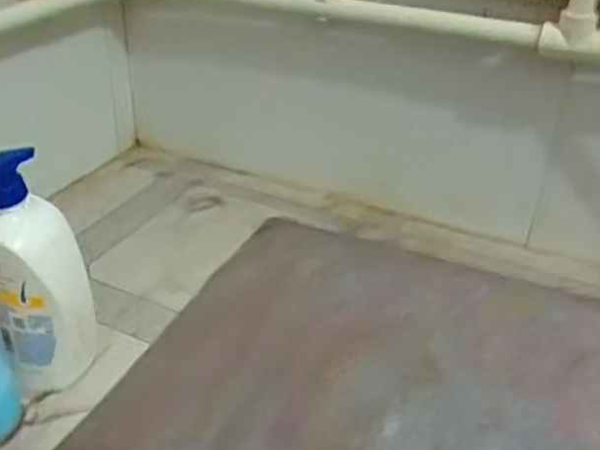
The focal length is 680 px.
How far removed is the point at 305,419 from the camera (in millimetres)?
638

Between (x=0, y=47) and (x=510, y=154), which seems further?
(x=0, y=47)

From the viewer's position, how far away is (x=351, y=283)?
827 mm

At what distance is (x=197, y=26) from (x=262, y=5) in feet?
0.482

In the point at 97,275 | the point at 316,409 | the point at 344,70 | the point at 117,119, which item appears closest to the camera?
the point at 316,409

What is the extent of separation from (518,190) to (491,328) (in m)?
0.229

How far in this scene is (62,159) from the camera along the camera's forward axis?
3.776 ft

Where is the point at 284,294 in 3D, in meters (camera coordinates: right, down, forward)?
(-0.019, 0.082, 0.806)

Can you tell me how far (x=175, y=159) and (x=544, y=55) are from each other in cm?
62.1

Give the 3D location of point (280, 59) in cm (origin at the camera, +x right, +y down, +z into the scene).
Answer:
(-2.9, -24.2, 100.3)

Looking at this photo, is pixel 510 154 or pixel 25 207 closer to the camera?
pixel 25 207

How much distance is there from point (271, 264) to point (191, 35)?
0.400 meters

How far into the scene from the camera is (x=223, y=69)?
1.082 meters

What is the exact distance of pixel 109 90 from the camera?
104.6 centimetres

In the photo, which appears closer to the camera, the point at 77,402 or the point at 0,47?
the point at 77,402

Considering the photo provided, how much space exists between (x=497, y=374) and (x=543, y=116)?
11.81 inches

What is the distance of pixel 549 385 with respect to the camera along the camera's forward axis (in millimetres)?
697

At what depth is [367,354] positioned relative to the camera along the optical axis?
0.715 metres

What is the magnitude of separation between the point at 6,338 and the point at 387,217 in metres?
0.528

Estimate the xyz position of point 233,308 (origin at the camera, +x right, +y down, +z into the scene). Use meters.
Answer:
(-0.074, 0.093, 0.765)

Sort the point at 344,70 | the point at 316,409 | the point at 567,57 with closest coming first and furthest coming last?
the point at 316,409
the point at 567,57
the point at 344,70

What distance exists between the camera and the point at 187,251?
0.890 m

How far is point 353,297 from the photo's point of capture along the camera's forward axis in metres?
0.808
